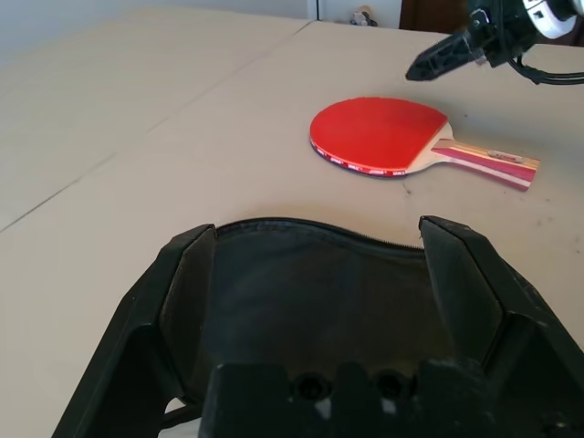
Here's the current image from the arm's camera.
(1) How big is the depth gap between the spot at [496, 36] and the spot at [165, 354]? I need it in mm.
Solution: 252 mm
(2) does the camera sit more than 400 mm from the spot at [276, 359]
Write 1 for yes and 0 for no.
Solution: 0
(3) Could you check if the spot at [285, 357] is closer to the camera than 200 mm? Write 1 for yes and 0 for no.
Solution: 0
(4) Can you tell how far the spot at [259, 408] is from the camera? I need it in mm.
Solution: 57 mm
